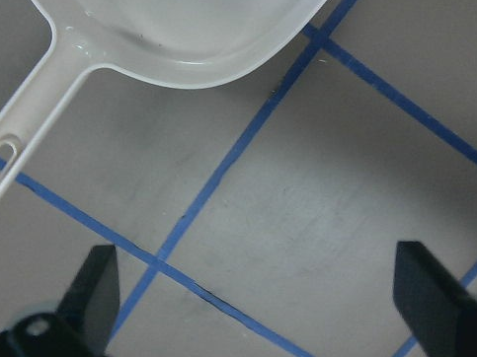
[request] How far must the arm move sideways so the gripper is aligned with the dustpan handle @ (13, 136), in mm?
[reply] 152 left
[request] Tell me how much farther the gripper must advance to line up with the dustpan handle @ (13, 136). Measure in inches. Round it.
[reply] 6
